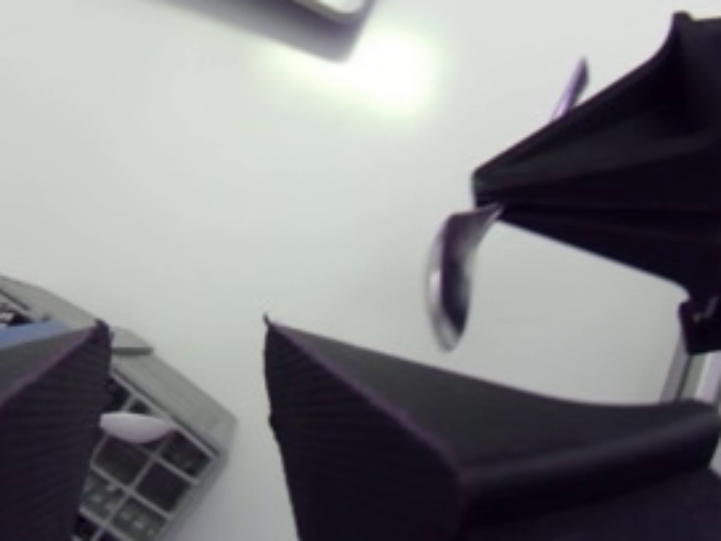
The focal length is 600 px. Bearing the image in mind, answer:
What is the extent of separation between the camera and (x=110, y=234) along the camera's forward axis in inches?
12.94

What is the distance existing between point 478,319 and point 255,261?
13.5 cm

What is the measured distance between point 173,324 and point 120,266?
4.7cm

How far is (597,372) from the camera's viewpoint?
35.9 cm

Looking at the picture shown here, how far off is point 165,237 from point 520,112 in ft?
0.772

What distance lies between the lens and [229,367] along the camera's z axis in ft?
1.082

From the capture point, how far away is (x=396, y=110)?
360 millimetres

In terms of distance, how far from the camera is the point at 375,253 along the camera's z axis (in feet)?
1.142

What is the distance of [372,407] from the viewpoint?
6.5cm

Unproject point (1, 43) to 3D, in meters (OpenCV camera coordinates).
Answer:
(-0.238, -0.152, 0.332)

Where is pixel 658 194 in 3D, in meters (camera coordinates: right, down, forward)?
(0.080, -0.016, 0.144)

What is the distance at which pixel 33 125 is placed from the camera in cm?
32.9

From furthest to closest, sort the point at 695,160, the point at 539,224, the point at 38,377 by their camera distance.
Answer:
1. the point at 539,224
2. the point at 695,160
3. the point at 38,377

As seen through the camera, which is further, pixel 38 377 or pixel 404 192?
pixel 404 192

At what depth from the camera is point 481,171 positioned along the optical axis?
16.9 centimetres

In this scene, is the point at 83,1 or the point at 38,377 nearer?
the point at 38,377

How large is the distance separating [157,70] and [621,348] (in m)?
0.346

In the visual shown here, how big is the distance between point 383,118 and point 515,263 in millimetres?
119

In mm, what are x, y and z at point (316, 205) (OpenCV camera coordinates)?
(-25, -37, 347)

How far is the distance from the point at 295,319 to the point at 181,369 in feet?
0.230

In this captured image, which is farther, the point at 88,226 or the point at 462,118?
the point at 462,118

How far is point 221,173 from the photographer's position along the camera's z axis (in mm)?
342

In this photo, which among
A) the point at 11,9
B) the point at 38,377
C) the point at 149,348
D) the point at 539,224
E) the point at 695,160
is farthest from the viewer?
the point at 11,9
